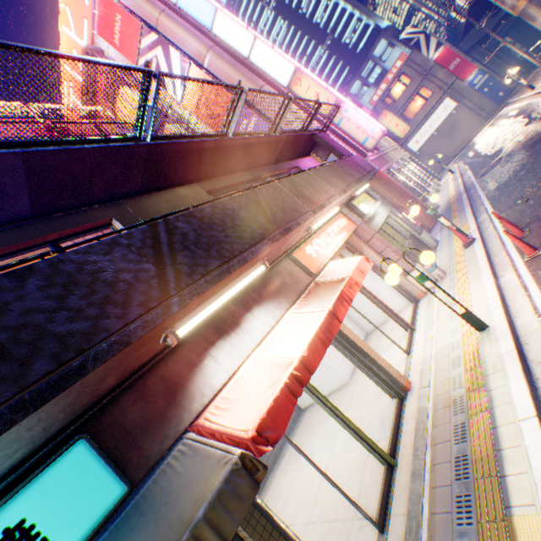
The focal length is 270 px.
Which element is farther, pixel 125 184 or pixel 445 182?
pixel 445 182

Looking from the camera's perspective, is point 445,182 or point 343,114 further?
point 445,182

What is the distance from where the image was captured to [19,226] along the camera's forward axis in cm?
419

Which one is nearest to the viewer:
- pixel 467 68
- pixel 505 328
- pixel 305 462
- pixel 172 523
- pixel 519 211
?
pixel 172 523

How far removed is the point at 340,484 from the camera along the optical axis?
570 centimetres

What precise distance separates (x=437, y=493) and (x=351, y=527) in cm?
179

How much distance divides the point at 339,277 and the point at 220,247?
298cm

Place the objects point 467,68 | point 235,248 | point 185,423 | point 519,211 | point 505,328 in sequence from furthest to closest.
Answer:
point 467,68 > point 519,211 > point 505,328 > point 235,248 > point 185,423

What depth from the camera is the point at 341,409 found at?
8180 millimetres

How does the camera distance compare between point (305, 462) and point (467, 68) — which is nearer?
point (305, 462)

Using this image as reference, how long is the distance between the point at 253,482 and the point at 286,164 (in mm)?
10775

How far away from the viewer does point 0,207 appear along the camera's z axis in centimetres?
387

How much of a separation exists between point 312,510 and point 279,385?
4554 millimetres

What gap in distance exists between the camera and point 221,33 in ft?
60.3

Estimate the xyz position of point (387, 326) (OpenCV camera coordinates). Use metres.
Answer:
(4.33, 2.08, 10.02)

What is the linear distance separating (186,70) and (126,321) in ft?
68.8

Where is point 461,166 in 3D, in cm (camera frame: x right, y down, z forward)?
(1676, -914, 2367)

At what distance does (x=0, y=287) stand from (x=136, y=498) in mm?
2313

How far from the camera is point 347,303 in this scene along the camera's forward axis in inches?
203

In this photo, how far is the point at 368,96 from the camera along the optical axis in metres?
58.4

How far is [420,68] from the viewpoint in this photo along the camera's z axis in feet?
103

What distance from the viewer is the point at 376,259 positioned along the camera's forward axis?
9469mm

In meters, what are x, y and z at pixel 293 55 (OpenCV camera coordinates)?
(5.34, -49.43, 62.16)
